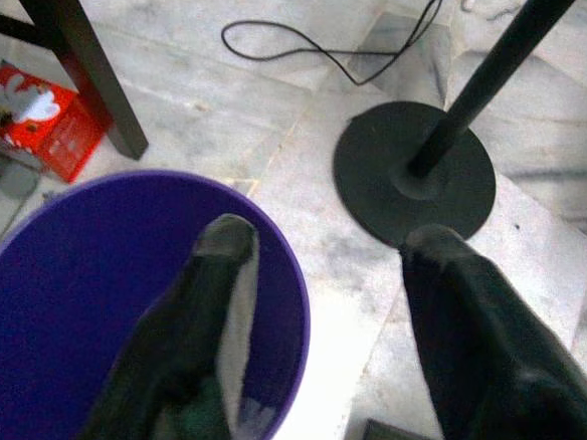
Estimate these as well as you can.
The depth at the red box located at (32, 118) is 58.2 centimeters.
The red box located at (32, 118) lies at a distance from pixel (394, 417) of about 68.7 centimeters.
The z-distance from the camera to pixel (552, 136) is 81.4 centimeters.
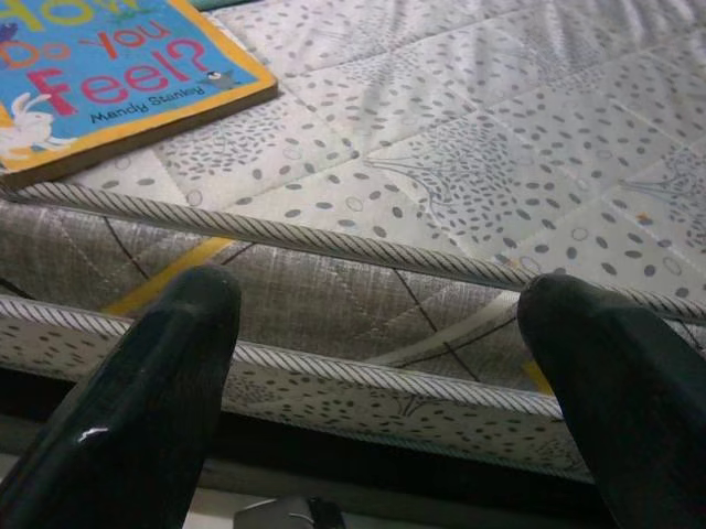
The depth at pixel (86, 18) is 31.1 centimeters.
Pixel (373, 291) lies at a distance from the book located at (99, 66) of about 22.8 centimeters.
The z-distance from the camera to the book located at (99, 66) is 28.4 centimeters.
